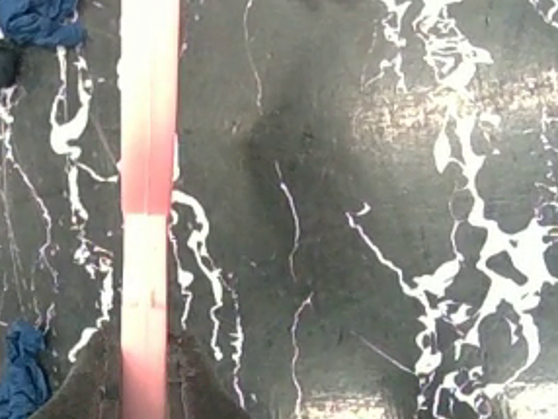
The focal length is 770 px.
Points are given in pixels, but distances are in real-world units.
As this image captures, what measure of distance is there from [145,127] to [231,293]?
0.754 feet

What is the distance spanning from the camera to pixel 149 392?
0.108 metres

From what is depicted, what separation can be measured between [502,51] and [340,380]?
0.154 meters

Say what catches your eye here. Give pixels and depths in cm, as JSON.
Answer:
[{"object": "pink hand brush", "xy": [151, 69], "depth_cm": 12.7}]

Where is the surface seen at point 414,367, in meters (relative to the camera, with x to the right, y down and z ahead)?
(0.057, 0.068, 0.337)

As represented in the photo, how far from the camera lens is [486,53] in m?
0.338

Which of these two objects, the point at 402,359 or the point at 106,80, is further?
the point at 106,80

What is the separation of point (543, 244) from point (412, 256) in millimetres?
51

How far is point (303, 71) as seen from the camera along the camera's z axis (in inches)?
13.77

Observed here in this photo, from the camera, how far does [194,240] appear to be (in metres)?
0.355

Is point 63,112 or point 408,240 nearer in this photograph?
point 408,240

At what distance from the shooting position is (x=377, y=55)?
34.5 centimetres

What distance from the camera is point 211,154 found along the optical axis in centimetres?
35.5

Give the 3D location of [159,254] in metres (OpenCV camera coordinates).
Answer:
(-0.020, 0.007, 0.127)

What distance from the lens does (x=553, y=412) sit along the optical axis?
32.8 cm

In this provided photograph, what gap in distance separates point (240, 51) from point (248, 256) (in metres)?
0.093

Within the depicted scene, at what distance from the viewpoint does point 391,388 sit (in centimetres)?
33.9

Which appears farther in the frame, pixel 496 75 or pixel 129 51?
pixel 496 75
